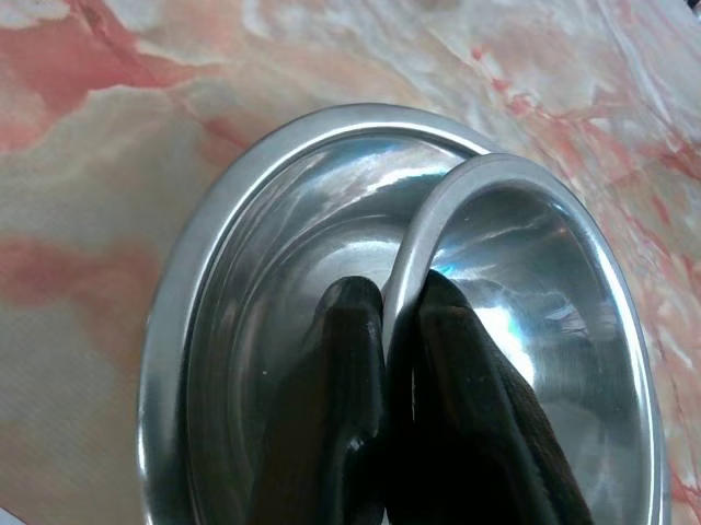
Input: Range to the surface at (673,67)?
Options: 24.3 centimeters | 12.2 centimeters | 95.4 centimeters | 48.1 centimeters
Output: 48.1 centimeters
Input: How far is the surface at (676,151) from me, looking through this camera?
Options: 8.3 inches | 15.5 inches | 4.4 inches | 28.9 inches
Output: 15.5 inches
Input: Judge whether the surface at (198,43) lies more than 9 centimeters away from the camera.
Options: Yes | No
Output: Yes
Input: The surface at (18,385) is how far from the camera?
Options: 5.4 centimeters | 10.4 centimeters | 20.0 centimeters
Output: 10.4 centimeters
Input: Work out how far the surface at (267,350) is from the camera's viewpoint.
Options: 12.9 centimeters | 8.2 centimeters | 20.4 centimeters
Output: 12.9 centimeters
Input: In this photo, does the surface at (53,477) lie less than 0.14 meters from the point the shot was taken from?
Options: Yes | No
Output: Yes
